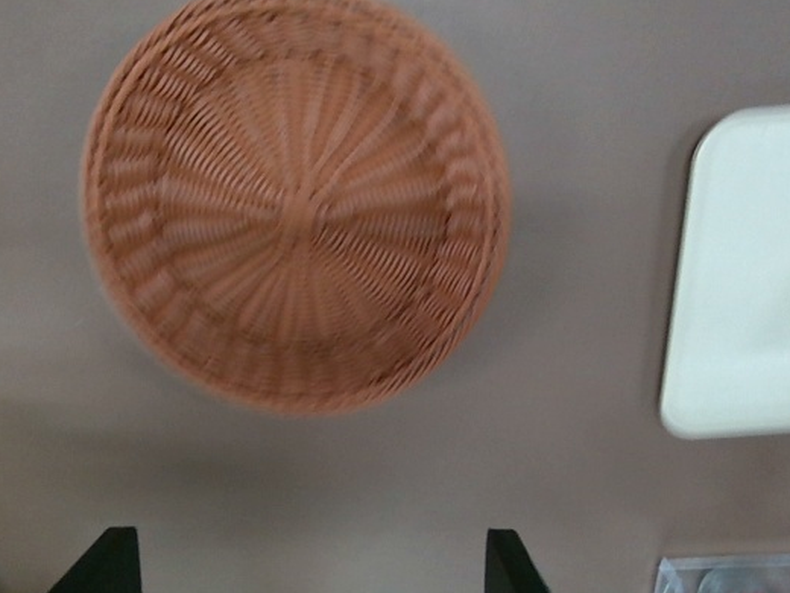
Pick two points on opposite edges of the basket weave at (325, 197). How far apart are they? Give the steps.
Real size ≈ 28.5 cm
Opposite edges: (84, 197), (508, 197)
Size in pixels = 508 - 84 = 424 px
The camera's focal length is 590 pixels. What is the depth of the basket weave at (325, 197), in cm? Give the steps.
Distance = focal length × real size / size in pixels = 590 × 28.5 / 424 = 39.7 cm
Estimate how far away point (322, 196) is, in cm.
43.9
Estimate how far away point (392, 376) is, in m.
0.45
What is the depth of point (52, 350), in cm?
50.1
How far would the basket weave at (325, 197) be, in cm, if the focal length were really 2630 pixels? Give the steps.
Distance = focal length × real size / size in pixels = 2630 × 28.5 / 424 = 176.8 cm
